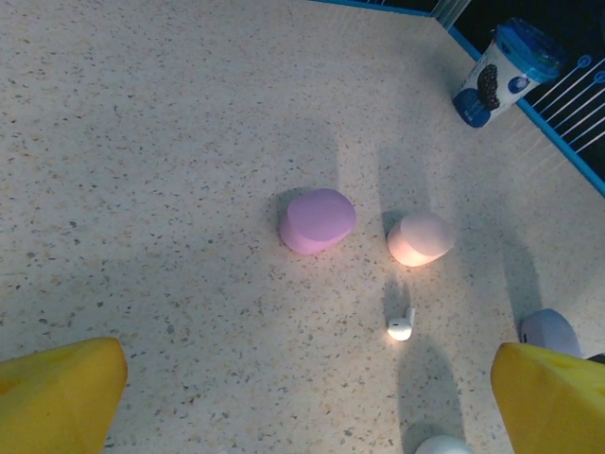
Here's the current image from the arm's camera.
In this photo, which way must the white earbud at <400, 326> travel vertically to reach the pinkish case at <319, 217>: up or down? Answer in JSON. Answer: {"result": "up"}
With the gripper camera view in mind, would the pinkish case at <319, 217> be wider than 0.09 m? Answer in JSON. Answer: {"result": false}
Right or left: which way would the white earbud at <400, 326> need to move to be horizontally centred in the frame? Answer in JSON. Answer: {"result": "left"}
